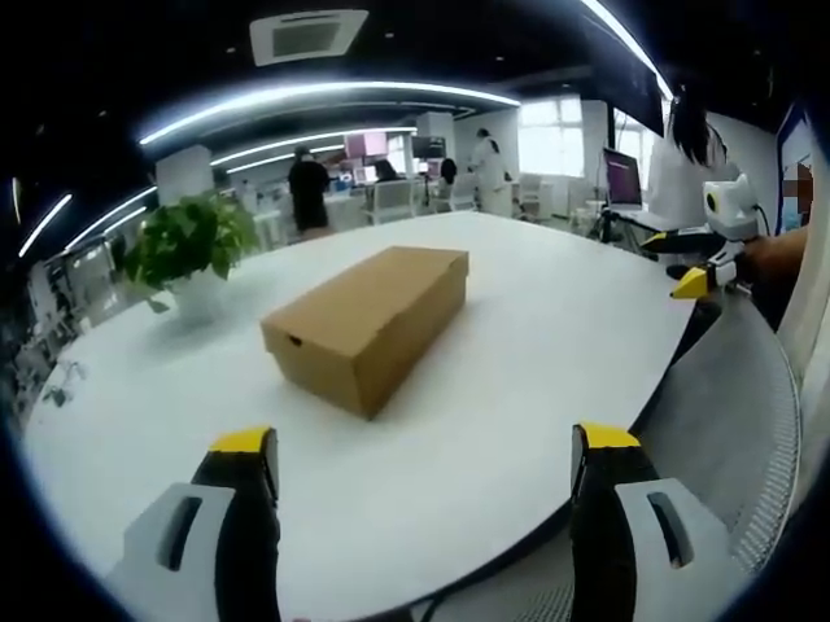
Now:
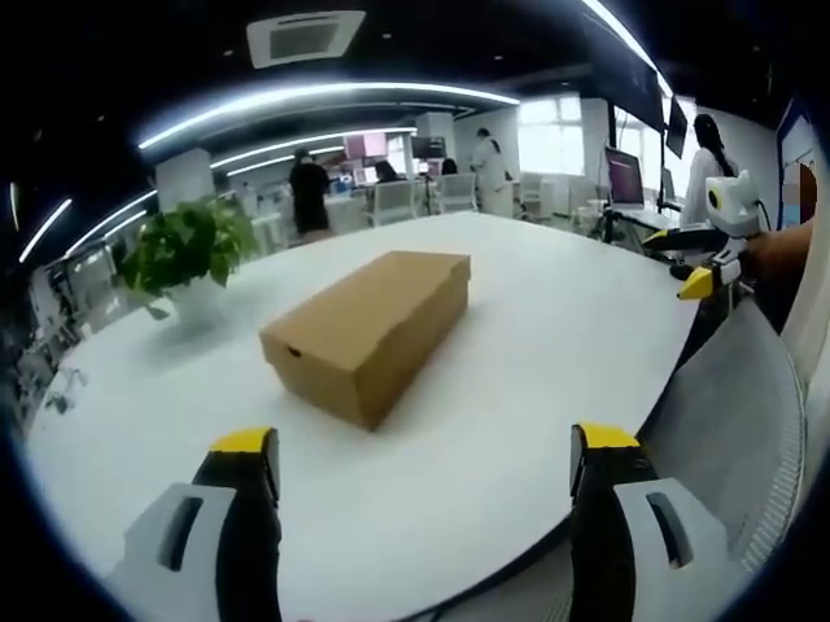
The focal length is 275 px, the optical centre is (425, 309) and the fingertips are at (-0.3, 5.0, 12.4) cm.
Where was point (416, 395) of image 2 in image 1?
[414, 386]
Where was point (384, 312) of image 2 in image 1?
[384, 303]
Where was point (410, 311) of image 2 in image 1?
[409, 302]
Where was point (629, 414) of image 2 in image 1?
[625, 409]
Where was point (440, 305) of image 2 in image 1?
[438, 298]
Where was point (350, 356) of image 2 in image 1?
[350, 344]
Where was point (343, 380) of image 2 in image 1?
[342, 366]
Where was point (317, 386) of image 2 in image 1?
[316, 374]
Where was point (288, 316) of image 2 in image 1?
[287, 308]
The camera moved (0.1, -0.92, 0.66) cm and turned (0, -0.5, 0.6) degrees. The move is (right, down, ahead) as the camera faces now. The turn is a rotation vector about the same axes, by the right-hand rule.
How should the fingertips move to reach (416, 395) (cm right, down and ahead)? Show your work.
In image 1: (414, 386)
Lens distortion: small
With the camera's turn undone = (414, 386) rotated by (0, 0.5, -0.6) degrees = (417, 386)
Parallax in y = 386 − 395 = -9 px, too small to triangulate
Depth ≈ 30.6 cm
Right of the camera ≈ -0.9 cm
Down from the camera ≈ 10.0 cm
Offset = (right, down, depth) − fingertips = (-0.9, 10.0, 30.6) − (-0.3, 5.0, 12.4) = (-0.6, 5.0, 18.2) cm
Between the fingers? no
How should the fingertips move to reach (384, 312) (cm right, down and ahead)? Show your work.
In image 1: (384, 303)
Lens distortion: small
With the camera's turn undone = (384, 303) rotated by (0, 0.5, -0.6) degrees = (386, 303)
Parallax in y = 303 − 312 = -9 px, too small to triangulate
Depth ≈ 29.5 cm
Right of the camera = (x − centre x) × depth / focal length = (384 − 425) × 29.5 / 275 = -4.4 cm
Down from the camera = (y − centre y) × depth / focal length = (312 − 309) × 29.5 / 275 = 0.3 cm
Offset = (right, down, depth) − fingertips = (-4.4, 0.3, 29.5) − (-0.3, 5.0, 12.4) = (-4.1, -4.7, 17.1) cm
Between the fingers? no
